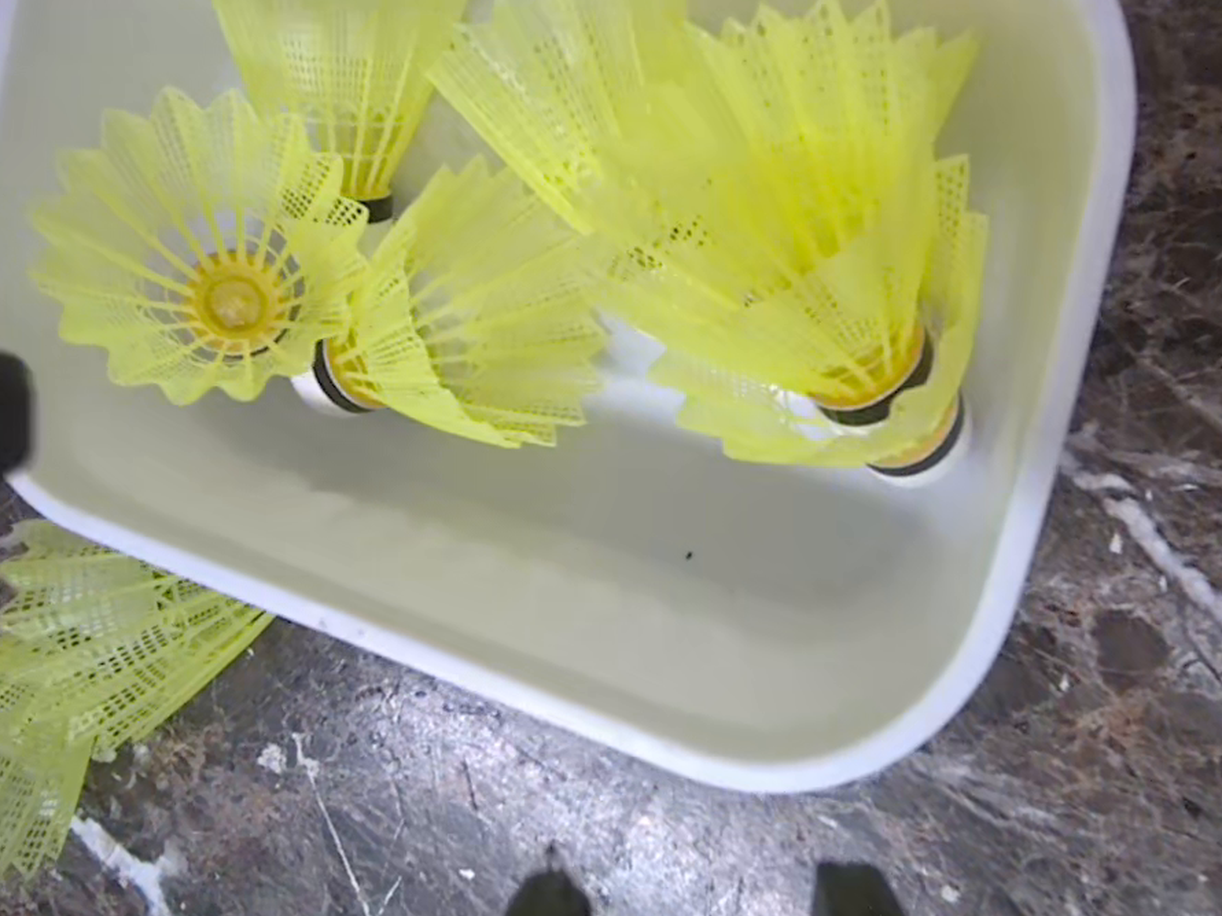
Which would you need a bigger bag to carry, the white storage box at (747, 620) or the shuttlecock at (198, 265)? the white storage box
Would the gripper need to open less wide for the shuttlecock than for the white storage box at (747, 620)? yes
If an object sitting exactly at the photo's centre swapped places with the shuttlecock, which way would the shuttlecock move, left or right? right
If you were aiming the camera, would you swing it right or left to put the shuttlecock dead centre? left
